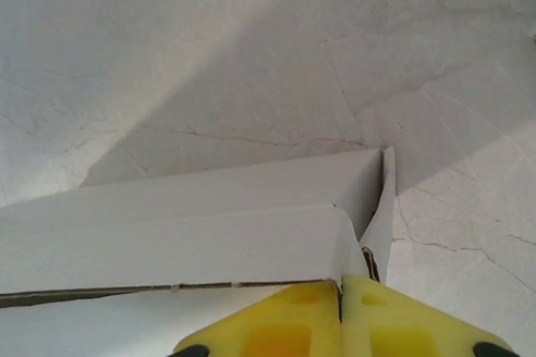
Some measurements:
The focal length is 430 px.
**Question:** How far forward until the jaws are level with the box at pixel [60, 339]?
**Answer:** 1.0 centimeters.

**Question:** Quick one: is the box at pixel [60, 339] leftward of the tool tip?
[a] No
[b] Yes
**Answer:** [b] Yes

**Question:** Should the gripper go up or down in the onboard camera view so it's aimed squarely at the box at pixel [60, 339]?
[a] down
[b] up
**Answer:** [a] down

